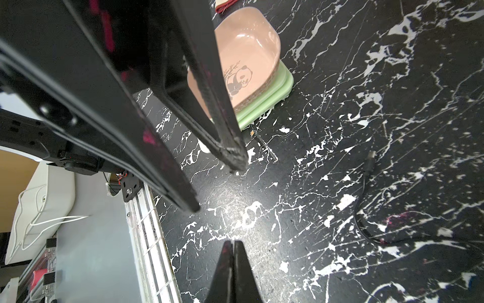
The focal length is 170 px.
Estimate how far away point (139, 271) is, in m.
0.35
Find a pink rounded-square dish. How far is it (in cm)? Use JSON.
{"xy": [246, 35], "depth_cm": 26.0}
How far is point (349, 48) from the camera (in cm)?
22.4
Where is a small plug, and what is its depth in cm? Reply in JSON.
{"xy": [368, 166], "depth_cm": 18.7}
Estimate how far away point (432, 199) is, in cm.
15.7
